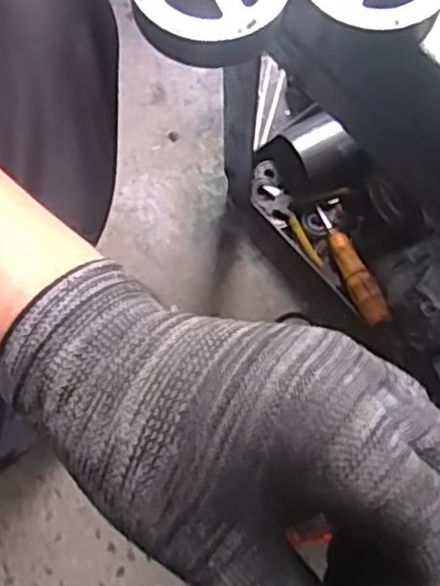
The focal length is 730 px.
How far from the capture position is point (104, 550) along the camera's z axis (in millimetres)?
738

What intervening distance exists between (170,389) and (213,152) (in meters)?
0.642

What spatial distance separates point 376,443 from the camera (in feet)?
0.642

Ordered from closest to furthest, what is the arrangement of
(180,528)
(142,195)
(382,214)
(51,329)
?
(180,528) < (51,329) < (382,214) < (142,195)

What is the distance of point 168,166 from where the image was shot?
0.830m

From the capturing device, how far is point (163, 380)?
0.218 meters

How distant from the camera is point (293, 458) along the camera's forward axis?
0.642ft

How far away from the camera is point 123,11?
2.928 feet

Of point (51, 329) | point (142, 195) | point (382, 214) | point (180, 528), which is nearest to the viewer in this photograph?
point (180, 528)

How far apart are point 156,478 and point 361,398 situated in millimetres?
61

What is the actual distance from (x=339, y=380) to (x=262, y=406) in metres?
0.023

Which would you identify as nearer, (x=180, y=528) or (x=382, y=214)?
(x=180, y=528)

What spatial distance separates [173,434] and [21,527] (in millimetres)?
583

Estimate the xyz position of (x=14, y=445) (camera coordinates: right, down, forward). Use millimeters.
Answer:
(-185, 136, 683)

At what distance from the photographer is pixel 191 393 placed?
0.212 metres

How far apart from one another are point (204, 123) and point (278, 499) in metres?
0.688

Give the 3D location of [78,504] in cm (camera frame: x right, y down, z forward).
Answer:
(-14.0, 20.8, 75.5)

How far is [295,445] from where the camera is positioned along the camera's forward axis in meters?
0.195

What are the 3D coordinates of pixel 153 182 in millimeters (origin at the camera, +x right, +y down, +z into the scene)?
(-75, -127, 827)

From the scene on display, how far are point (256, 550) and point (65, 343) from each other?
0.275 ft

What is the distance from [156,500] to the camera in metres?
0.212

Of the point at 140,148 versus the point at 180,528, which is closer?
the point at 180,528
